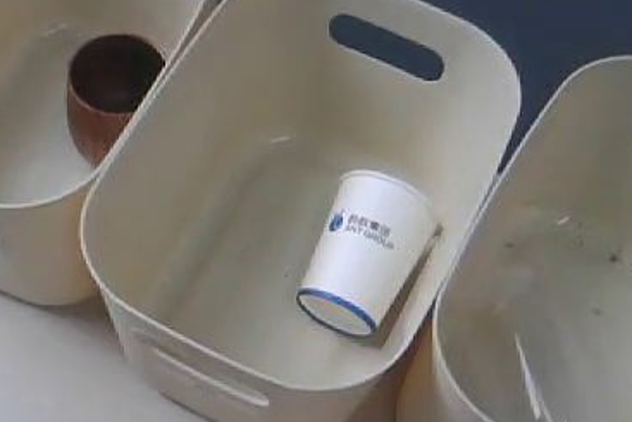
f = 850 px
Prompt: How wide is the paper cup at (381,226) where the fingers would close on it?
Response: about 5.9 centimeters

Prompt: What is the real-world size of the paper cup at (381,226) at its longest?
Response: about 10.0 centimeters

Prompt: Depth reading at the paper cup at (381,226)?
Response: about 50.8 centimeters

